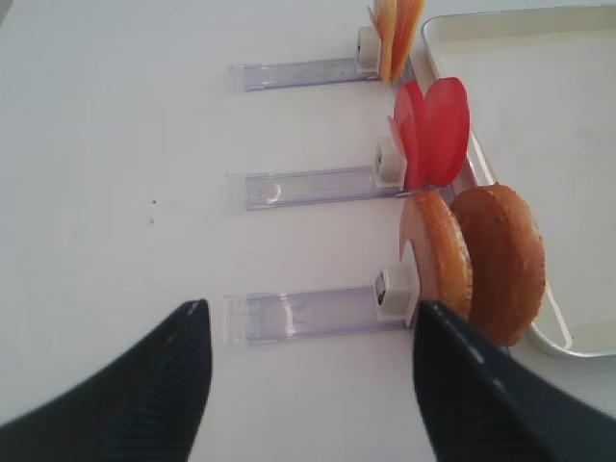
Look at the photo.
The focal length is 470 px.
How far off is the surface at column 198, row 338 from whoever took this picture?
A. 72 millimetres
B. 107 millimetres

B.

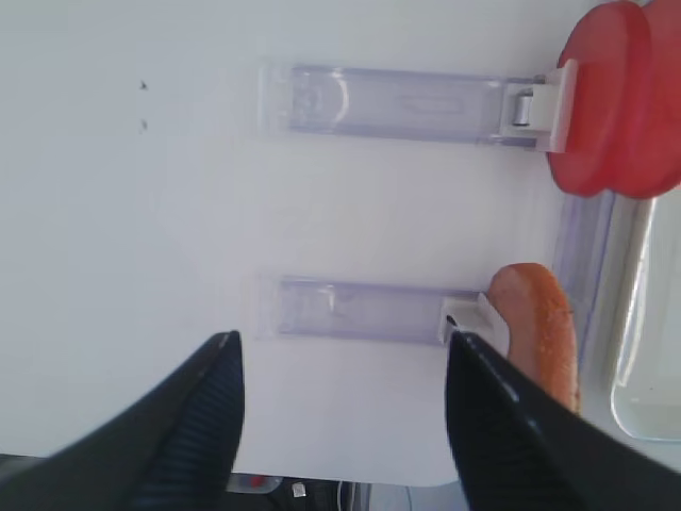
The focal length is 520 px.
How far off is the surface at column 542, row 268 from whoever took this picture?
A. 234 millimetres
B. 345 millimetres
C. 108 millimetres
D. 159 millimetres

A.

